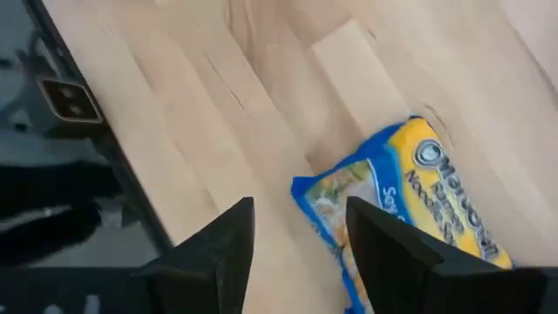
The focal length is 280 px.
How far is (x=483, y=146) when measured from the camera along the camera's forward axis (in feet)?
0.703

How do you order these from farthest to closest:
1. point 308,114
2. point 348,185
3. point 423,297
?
point 308,114 > point 348,185 > point 423,297

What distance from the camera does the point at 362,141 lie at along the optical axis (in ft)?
0.756

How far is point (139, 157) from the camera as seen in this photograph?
270 millimetres

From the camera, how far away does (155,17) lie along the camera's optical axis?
0.863 ft

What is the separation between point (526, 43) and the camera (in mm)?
207

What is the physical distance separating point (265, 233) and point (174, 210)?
0.290 feet

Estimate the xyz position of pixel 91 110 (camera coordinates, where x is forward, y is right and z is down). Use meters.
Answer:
(0.264, -0.174, -0.046)

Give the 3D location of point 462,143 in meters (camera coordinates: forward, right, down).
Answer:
(0.217, 0.144, -0.012)

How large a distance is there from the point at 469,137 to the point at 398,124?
55 millimetres

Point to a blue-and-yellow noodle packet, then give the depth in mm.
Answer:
[410,205], 196 mm

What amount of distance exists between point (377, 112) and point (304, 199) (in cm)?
9.2

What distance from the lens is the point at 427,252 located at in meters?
0.064

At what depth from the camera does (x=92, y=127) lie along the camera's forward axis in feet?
0.859

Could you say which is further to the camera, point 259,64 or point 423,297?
point 259,64

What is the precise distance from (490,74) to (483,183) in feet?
0.272

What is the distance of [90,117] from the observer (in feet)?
0.848

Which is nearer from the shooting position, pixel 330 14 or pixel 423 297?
pixel 423 297
